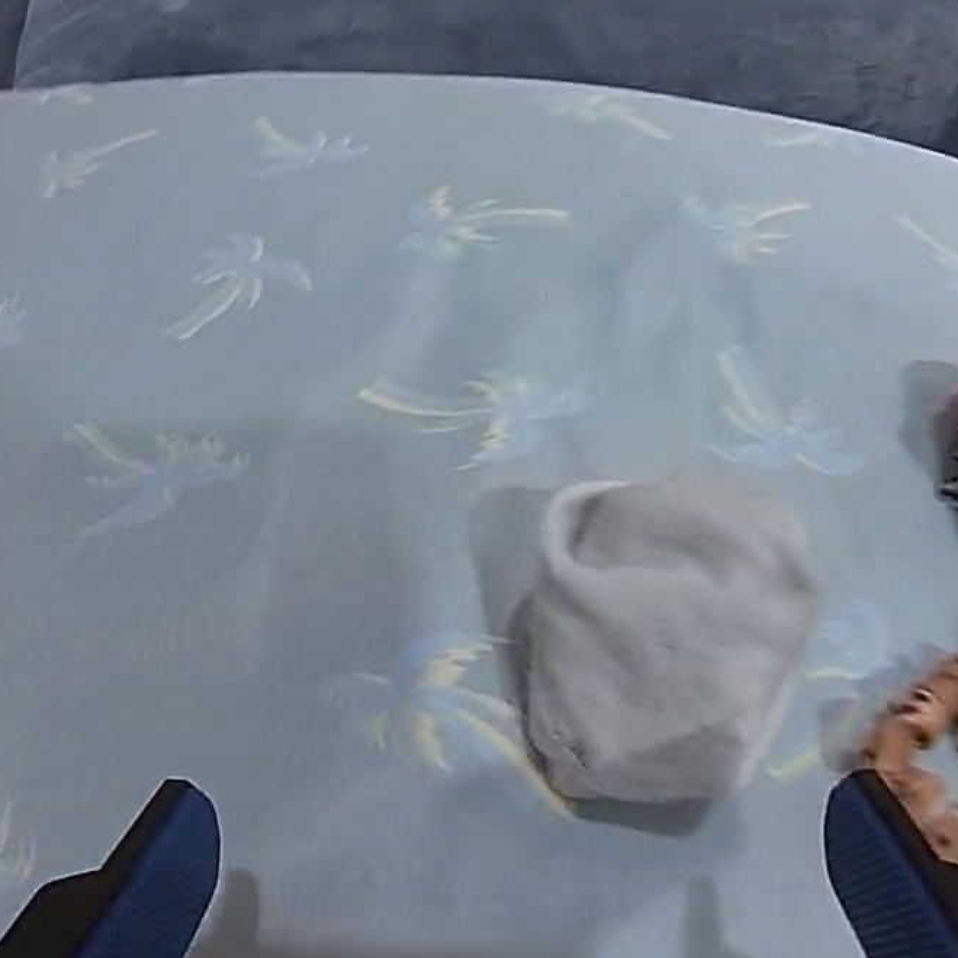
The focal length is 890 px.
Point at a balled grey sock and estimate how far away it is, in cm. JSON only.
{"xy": [656, 640], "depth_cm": 14.5}
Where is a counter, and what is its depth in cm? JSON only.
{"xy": [67, 495], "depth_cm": 21.0}
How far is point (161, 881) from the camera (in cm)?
9.3
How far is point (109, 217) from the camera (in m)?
0.28
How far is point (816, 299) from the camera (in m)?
0.27
